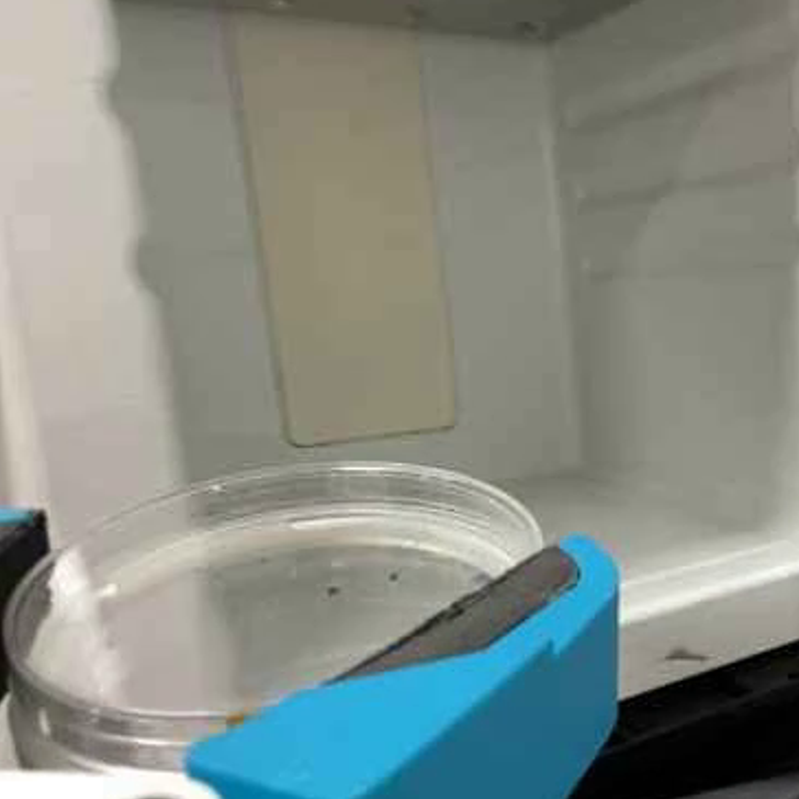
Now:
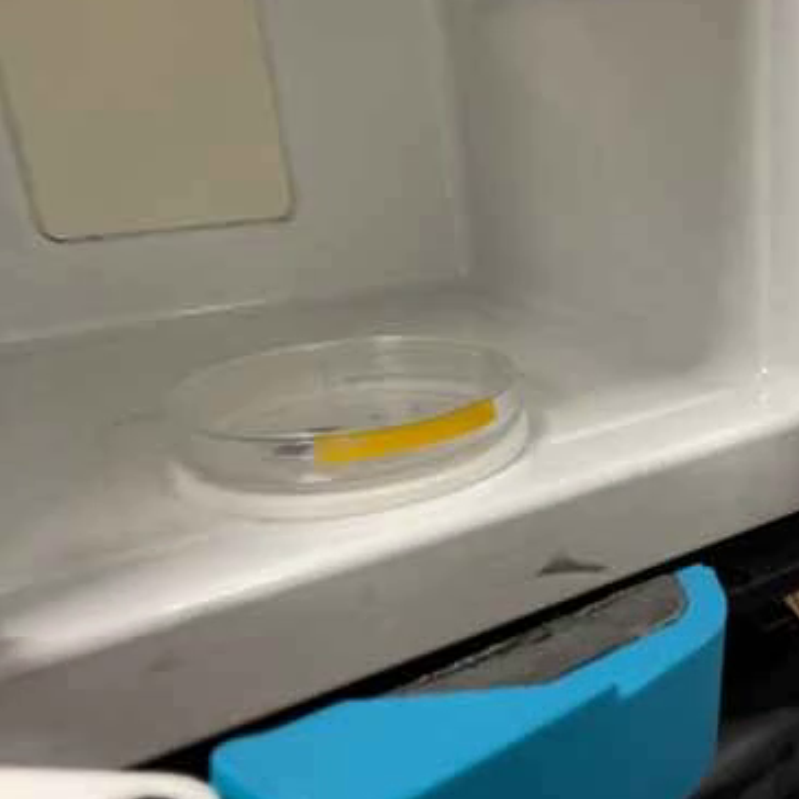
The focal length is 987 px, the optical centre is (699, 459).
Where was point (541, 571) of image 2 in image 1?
[666, 658]
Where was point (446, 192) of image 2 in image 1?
[564, 404]
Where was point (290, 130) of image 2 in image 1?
[458, 365]
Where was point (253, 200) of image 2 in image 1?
[429, 415]
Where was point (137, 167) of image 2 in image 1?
[353, 395]
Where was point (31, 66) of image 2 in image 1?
[291, 328]
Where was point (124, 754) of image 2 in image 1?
hidden
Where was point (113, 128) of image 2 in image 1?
[340, 368]
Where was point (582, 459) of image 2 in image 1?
[690, 585]
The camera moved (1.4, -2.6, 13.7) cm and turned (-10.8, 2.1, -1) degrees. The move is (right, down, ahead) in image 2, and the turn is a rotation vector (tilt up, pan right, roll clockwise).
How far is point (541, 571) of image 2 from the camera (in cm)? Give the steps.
Same point in image 1: (666, 658)
Lens distortion: small
Corrected for the turn = (666, 658) rotated by (10.8, -2.1, 1) degrees = (629, 469)
Shift in y = 469 − 571 = -102 px
Pixels from centre = 469 − 459 = 10 px
Depth = (focal length × move down − pixels from centre × move ahead) / shift = (987 × (-2.6) − 10 × 13.7) / (-102) = (-2566.2 − 137) / (-102) = -2703.2 / (-102) = 26.5 cm
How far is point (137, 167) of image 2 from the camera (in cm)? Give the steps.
Same point in image 1: (353, 395)
Lens distortion: small
Corrected for the turn = (353, 395) rotated by (10.8, -2.1, 1) degrees = (303, 195)
Shift in x = 303 − 137 = 166 px
Pixels from centre = 303 − 699 = -396 px
Depth = (focal length × move right − pixels from centre × move ahead) / shift = (987 × 1.4 − (-396) × 13.7) / 166 = (1381.8 − (-5425.2)) / 166 = 6807 / 166 = 41.0 cm
